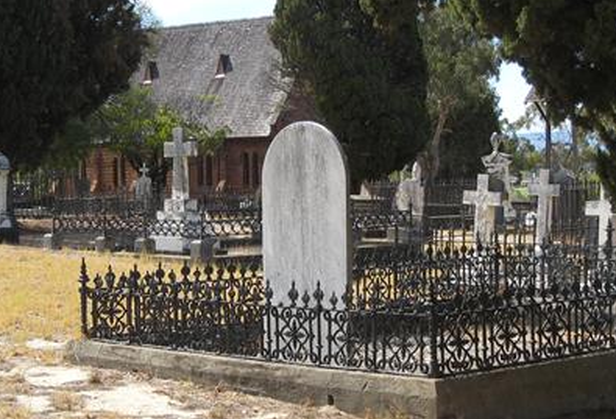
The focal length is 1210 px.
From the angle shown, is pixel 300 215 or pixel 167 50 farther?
pixel 167 50

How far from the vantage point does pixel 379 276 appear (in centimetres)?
1259

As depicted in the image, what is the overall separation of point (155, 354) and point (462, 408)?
3184 mm

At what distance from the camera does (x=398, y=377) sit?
9.92m

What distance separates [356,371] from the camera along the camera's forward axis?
10221 millimetres

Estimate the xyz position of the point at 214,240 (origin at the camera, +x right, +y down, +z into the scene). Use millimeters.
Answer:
(-1871, 622, 24131)

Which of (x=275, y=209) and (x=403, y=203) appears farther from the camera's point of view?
(x=403, y=203)

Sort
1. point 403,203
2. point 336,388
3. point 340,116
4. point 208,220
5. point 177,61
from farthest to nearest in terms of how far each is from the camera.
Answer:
point 177,61, point 340,116, point 403,203, point 208,220, point 336,388

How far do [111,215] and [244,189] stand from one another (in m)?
24.1

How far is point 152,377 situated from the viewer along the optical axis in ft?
37.4

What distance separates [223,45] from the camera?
56986 mm

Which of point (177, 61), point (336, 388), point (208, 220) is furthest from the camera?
point (177, 61)

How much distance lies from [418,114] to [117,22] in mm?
10043

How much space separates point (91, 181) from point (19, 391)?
48401 millimetres

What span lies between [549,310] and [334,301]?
75.7 inches

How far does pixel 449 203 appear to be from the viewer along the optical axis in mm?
35495

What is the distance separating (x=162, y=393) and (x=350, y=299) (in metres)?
1.86

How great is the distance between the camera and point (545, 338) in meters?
11.1

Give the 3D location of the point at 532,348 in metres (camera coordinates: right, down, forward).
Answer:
(1.95, 1.20, 10.57)

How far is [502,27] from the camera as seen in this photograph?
7.90m

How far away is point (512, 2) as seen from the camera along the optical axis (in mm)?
7710

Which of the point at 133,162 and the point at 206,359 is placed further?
the point at 133,162

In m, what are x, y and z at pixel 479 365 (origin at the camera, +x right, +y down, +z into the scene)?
(1.43, 1.30, 10.13)
